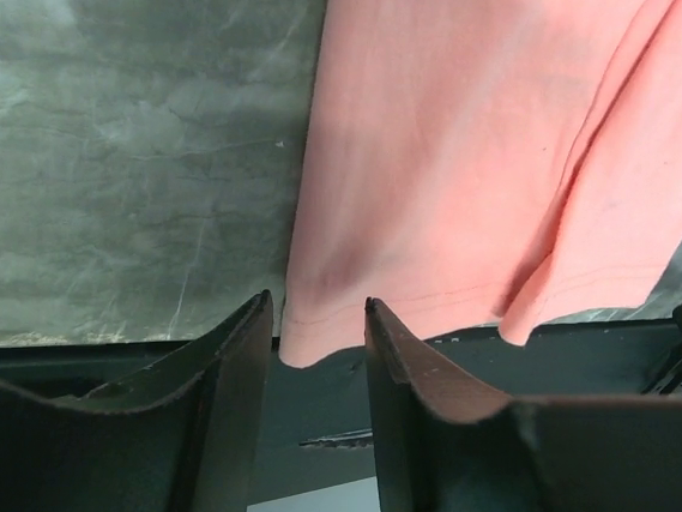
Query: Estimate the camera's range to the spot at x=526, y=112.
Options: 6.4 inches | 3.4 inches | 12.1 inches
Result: 6.4 inches
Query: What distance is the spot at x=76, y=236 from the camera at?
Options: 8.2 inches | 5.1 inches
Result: 5.1 inches
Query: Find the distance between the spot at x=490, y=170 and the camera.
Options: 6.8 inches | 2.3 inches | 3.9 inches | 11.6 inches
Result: 6.8 inches
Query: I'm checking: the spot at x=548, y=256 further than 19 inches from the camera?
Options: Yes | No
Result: No
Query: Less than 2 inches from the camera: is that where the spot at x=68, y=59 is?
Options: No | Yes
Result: No
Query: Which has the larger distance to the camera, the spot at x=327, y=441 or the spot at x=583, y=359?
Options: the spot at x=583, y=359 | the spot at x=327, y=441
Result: the spot at x=583, y=359
